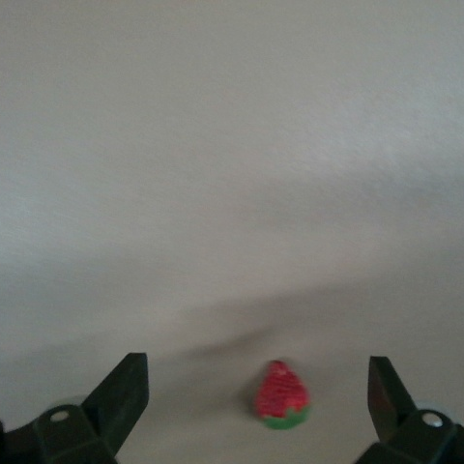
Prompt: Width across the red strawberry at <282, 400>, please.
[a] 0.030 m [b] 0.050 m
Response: a

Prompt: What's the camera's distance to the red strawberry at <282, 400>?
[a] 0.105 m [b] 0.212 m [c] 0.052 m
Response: b

